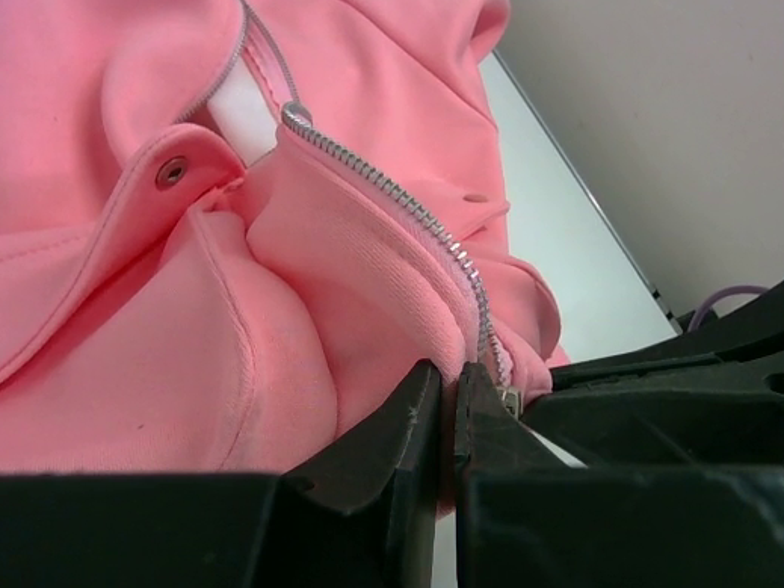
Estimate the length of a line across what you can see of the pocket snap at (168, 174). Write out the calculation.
Physical size ≈ 1.4 cm
Edges: (157, 186), (185, 158)
Apparent size = sqrt((185 - 157)^2 + (186 - 158)^2) = 40 px
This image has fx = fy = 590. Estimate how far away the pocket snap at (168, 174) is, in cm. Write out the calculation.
Depth = focal length * physical size / apparent size = 590 * 1.4 / 40 = 20.6 cm
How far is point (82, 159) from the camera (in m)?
0.277
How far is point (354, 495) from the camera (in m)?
0.070
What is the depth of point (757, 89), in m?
0.606
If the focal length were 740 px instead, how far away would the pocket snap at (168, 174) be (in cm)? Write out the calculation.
Depth = focal length * physical size / apparent size = 740 * 1.4 / 40 = 25.9 cm
